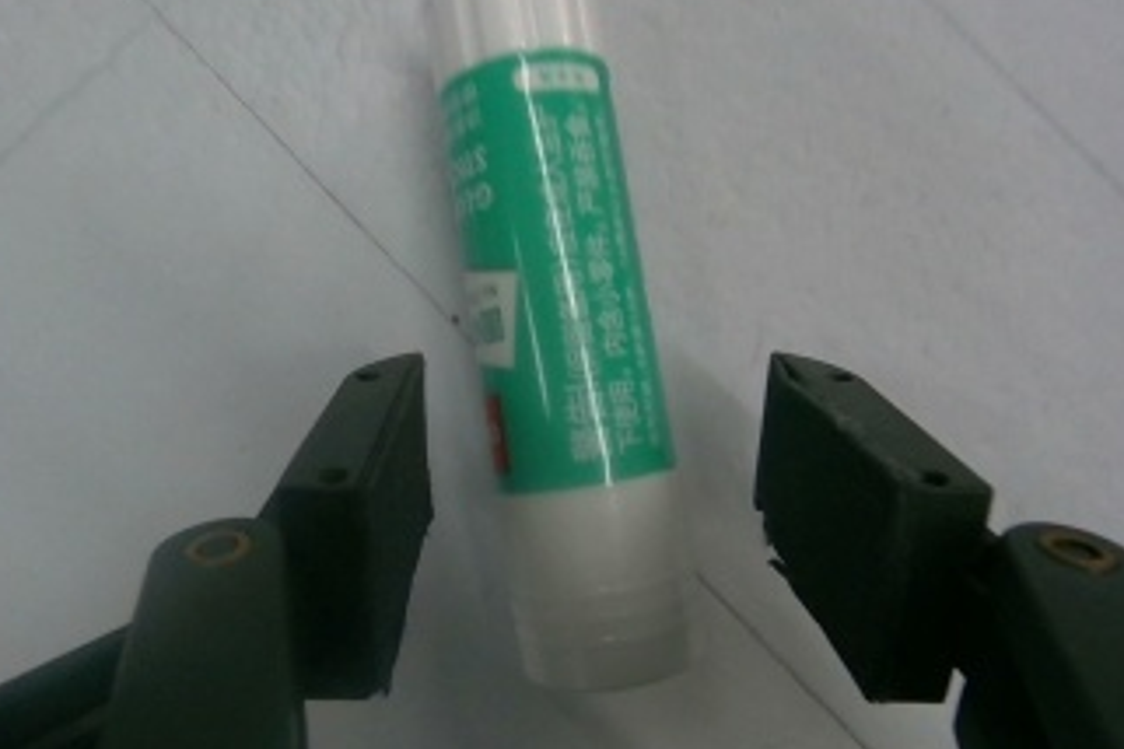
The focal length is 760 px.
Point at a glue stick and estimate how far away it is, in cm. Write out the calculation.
Location: (558, 295)
Edges: (474, 334), (644, 309)
Apparent span = sqrt((644 - 474)^2 + (334 - 309)^2) = 172 px
Physical span: about 2.4 cm
Distance = focal length * physical span / apparent span = 760 * 2.4 / 172 = 10.6 cm
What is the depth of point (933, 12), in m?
0.125
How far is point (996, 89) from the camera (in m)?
0.125
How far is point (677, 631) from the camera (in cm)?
10.7
